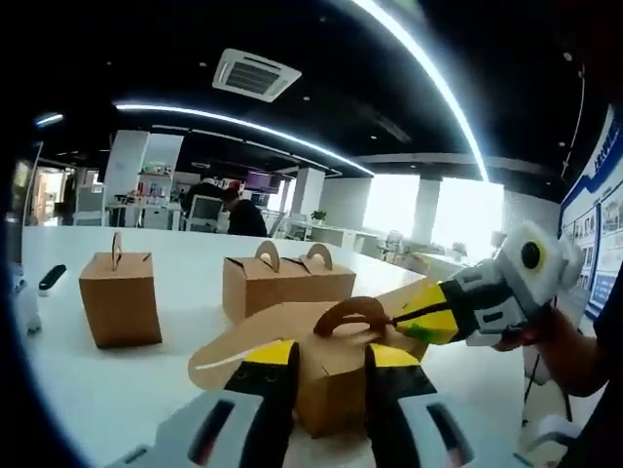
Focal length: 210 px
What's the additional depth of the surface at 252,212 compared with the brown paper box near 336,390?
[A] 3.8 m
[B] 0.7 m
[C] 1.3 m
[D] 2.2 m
D
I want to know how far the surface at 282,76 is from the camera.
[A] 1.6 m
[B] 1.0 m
A
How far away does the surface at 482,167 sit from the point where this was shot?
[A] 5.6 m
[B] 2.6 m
B
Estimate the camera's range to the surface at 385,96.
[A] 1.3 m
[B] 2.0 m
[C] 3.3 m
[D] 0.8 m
B
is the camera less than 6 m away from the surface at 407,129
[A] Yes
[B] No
A
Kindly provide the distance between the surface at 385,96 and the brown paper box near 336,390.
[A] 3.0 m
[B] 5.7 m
A
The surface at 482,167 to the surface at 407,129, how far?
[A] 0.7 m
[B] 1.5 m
B
